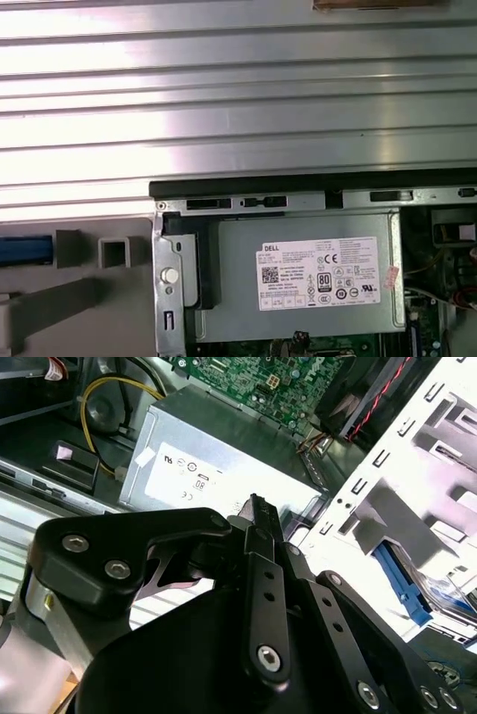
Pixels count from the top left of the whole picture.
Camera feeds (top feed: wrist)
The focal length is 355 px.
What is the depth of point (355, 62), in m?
0.388
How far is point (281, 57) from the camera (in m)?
0.385
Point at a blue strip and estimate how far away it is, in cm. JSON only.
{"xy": [17, 251], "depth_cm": 28.8}
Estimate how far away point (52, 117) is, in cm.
37.9
